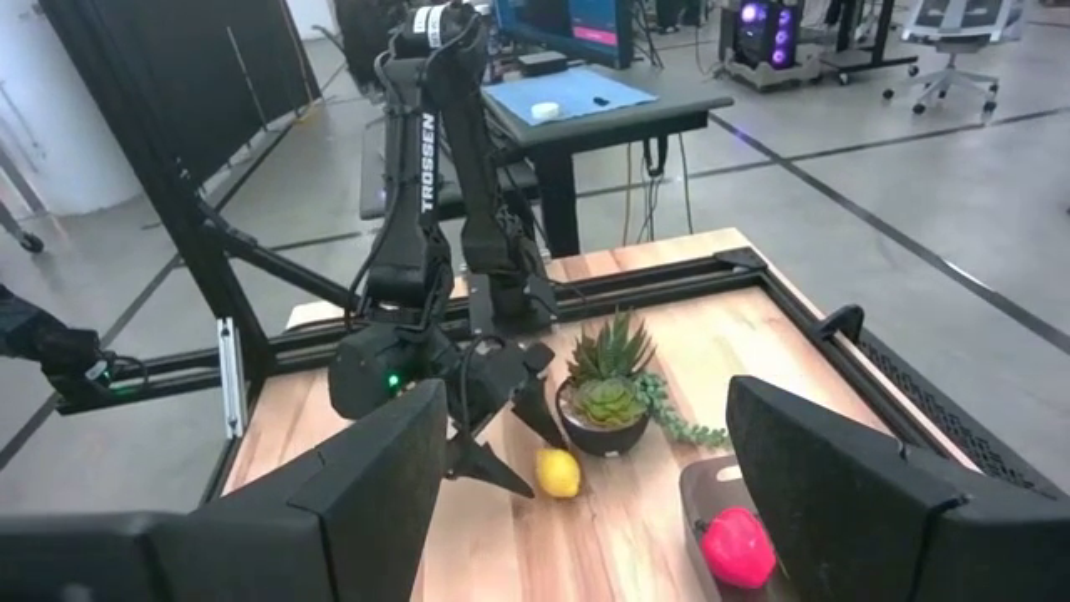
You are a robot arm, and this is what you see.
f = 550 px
How far does the camera sit from the yellow lemon at 555,462?
a) 0.836m
b) 0.534m
c) 0.341m
d) 0.217m
-> b) 0.534m
Quick check: width of the yellow lemon at 555,462?
a) 0.090m
b) 0.197m
c) 0.041m
d) 0.431m
-> c) 0.041m
Kindly provide the distance between the blue monitor at 580,27 and the yellow lemon at 555,462.
a) 0.805m
b) 1.632m
-> a) 0.805m
How far does the blue monitor at 580,27 lie from the point of view of this shot?
a) 4.016m
b) 0.989m
c) 8.093m
d) 1.993m
-> b) 0.989m
